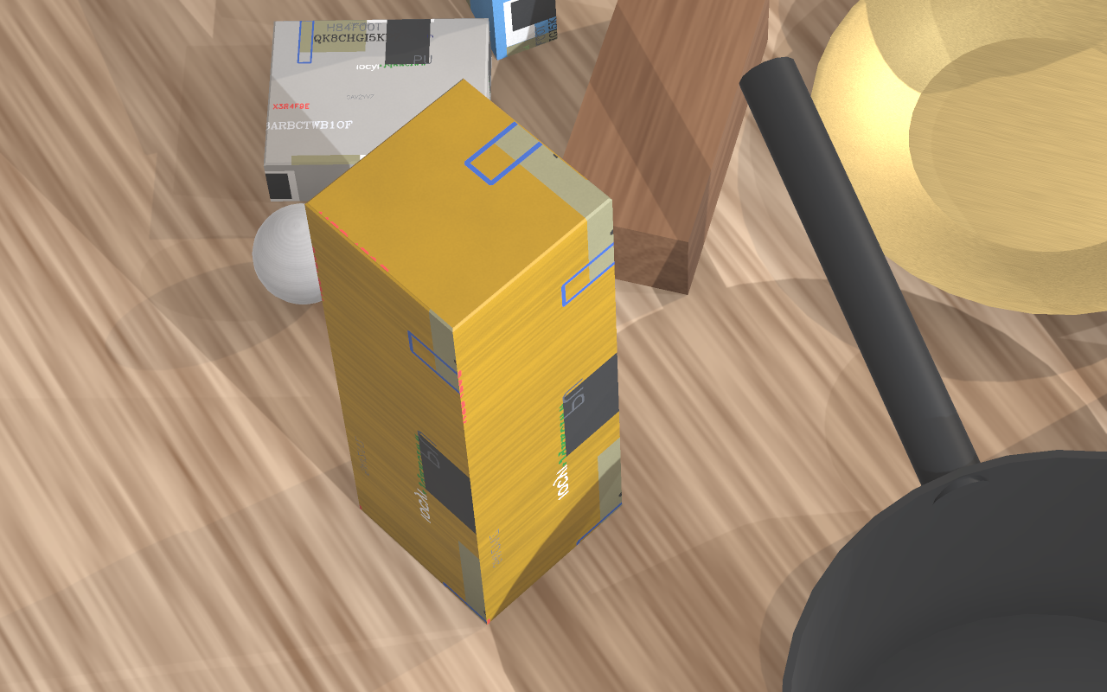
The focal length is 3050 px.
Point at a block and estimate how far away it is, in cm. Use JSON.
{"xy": [666, 126], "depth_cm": 121.1}
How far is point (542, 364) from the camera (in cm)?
103.0
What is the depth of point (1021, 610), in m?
1.13
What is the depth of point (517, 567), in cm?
112.5
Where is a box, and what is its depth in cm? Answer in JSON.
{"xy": [358, 90], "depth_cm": 124.0}
